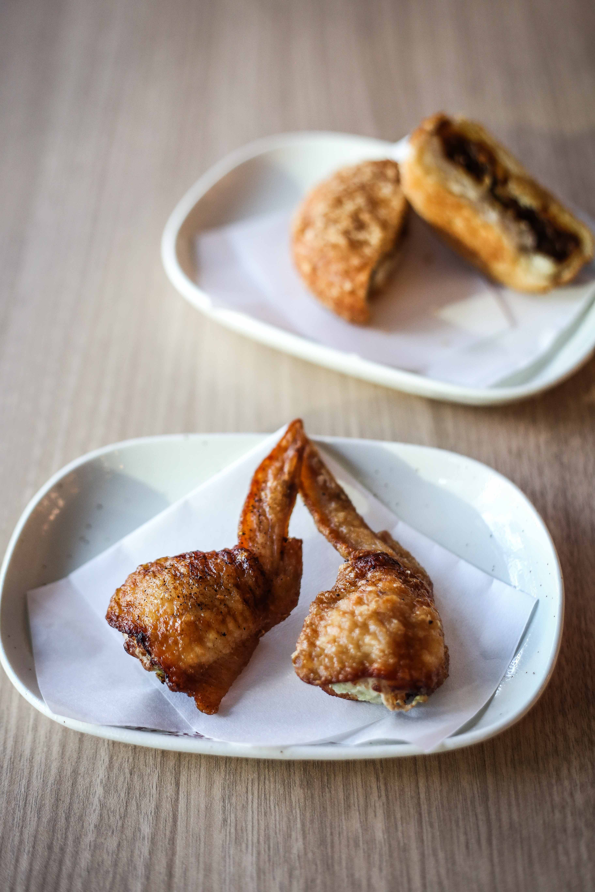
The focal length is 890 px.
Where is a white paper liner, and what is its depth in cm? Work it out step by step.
Pixel: (270, 676)
Opposite edges: (31, 630), (520, 637)
Size in pixels = sqrt((520 - 31)**2 + (637 - 630)**2) = 489 px
Actual size ~ 17.1 cm
Distance from the camera = focal length * actual size / size in pixels = 890 * 17.1 / 489 = 31.1 cm
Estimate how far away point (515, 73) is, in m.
0.554
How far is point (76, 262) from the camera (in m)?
0.477
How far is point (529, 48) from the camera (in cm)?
56.7
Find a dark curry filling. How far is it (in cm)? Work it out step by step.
Pixel: (499, 192)
Opposite edges: (439, 126), (569, 256)
Size in pixels = sqrt((569 - 439)**2 + (256 - 126)**2) = 184 px
Actual size ~ 8.9 cm
Distance from the camera = focal length * actual size / size in pixels = 890 * 8.9 / 184 = 43.0 cm
